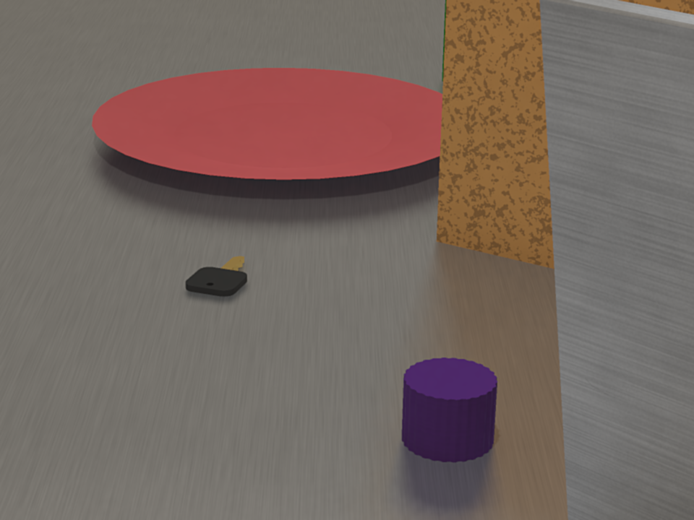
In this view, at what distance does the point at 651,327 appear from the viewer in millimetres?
483

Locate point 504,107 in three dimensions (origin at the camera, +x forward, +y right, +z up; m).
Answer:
(0.813, 0.085, 0.083)

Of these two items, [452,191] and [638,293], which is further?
[452,191]

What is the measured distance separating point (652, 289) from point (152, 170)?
550 millimetres

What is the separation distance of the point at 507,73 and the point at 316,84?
343mm

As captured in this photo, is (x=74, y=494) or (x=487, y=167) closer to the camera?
(x=74, y=494)

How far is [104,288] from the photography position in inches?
31.23

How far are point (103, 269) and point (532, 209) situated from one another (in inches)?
9.34

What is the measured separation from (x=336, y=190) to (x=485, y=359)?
25.0 cm

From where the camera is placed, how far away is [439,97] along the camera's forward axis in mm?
1088

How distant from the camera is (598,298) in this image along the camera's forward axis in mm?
493

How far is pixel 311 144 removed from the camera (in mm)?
1015

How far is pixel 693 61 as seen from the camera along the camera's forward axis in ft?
1.393

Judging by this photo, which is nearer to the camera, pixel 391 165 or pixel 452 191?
pixel 452 191

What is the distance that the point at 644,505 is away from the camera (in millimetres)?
524

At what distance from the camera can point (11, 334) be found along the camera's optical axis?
2.423ft

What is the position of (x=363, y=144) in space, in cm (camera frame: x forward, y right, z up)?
(101.7, 1.1, 7.8)
